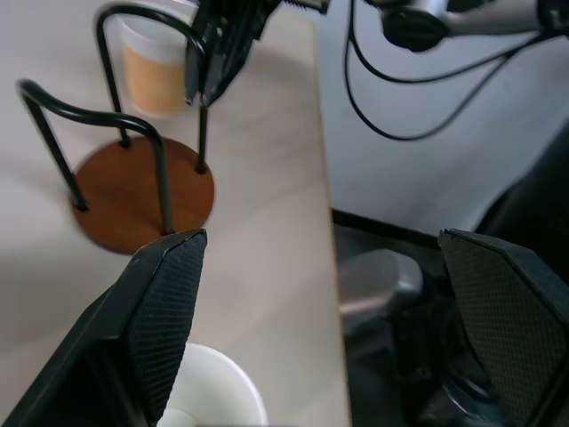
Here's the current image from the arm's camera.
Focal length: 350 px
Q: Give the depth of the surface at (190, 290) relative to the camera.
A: ~90 millimeters
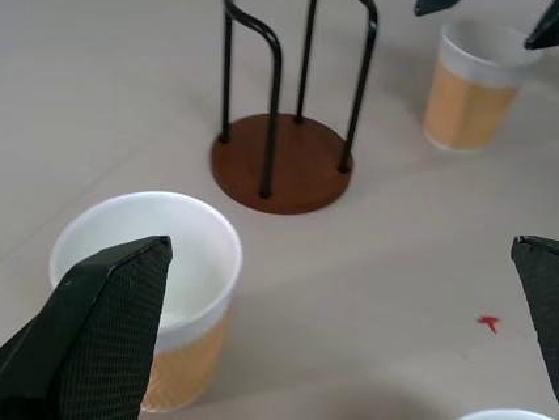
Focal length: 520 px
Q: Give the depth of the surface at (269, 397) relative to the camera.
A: ~260 millimeters
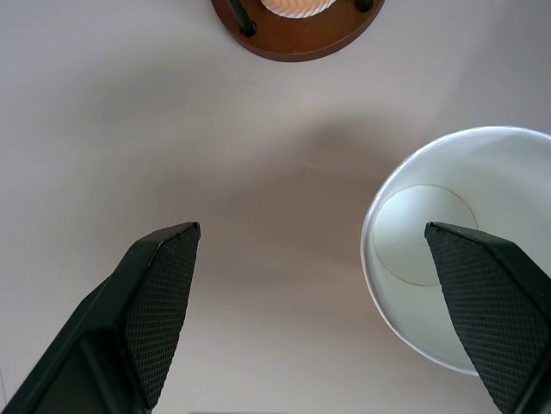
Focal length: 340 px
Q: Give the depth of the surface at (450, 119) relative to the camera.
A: ~183 millimeters
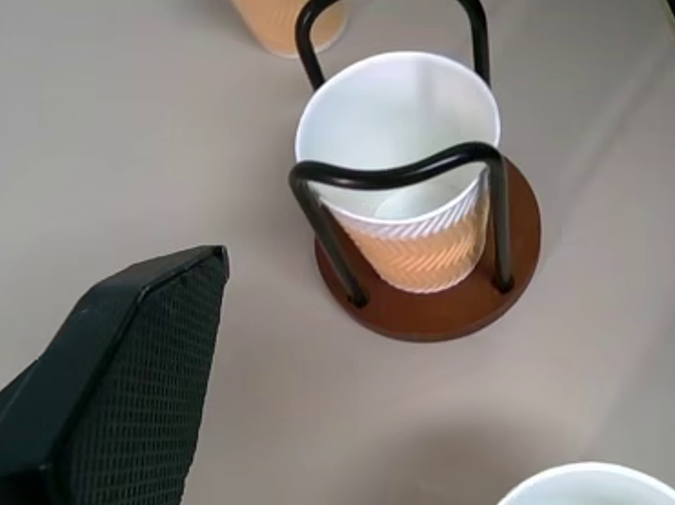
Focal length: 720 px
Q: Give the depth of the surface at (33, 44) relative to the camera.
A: ~454 millimeters
